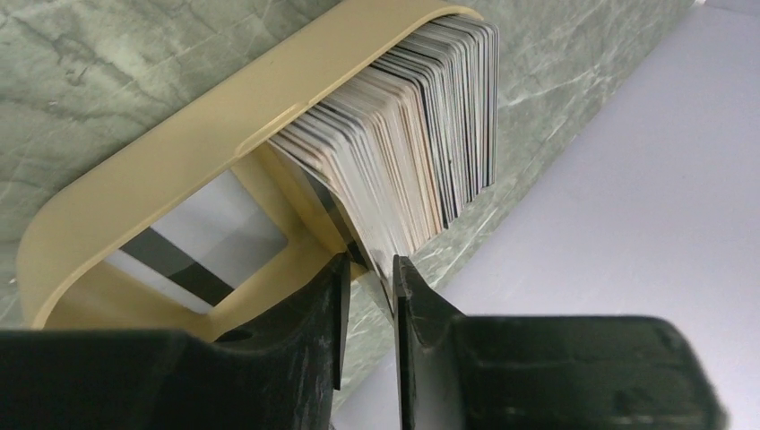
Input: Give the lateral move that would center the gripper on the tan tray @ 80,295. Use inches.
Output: My estimate is 3.8 in left.
